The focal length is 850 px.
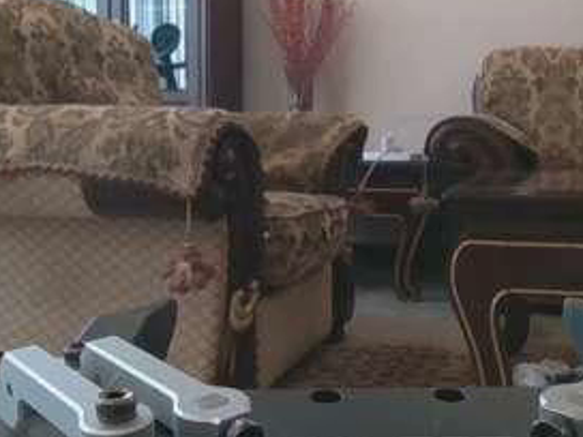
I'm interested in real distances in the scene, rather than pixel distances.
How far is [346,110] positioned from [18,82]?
2.12m

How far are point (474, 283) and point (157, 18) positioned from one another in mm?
2527

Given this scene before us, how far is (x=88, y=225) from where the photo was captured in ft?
5.71

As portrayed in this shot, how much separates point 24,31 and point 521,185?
121.8cm

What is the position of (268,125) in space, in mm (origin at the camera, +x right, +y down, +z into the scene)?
(-65, -276, 2467)

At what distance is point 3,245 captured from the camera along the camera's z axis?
1.80 metres

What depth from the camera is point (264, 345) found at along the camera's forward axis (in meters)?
1.92

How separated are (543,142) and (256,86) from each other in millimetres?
1429

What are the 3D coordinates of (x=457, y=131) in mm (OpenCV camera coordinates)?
(567, -298, 2852)

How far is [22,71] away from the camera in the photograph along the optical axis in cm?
197.5

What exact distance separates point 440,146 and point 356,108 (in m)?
1.05

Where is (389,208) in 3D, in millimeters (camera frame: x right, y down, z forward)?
(347, -39, 3009)

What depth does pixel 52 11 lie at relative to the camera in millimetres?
2134

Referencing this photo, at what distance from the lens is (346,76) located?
3897 millimetres

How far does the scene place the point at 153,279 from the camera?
1718 millimetres

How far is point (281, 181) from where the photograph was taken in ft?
7.78

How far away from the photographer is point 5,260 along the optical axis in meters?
1.80

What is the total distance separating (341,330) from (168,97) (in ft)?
5.46
